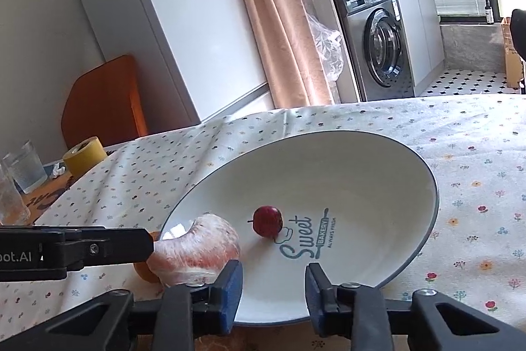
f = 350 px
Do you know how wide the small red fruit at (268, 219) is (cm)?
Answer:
Something like 2.4 cm.
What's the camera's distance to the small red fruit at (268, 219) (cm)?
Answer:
26.4 cm, roughly.
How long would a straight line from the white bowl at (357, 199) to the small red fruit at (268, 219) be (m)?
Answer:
That's roughly 0.073 m.
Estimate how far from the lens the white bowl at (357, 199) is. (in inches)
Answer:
Its depth is about 10.8 in.
